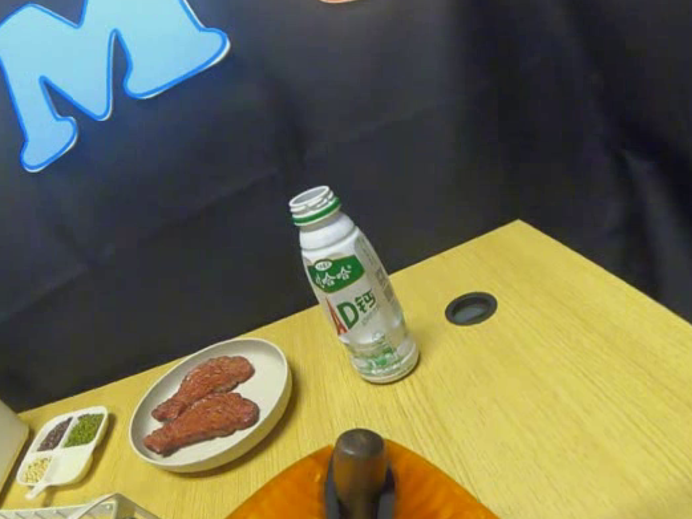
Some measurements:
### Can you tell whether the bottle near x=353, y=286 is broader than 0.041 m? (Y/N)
Y.

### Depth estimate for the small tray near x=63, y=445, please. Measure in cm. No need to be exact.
43

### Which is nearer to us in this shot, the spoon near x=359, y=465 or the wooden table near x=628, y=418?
spoon

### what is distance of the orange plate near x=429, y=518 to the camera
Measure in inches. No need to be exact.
4

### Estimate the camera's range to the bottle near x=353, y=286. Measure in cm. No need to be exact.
33

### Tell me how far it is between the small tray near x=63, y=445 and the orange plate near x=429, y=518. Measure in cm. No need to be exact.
56

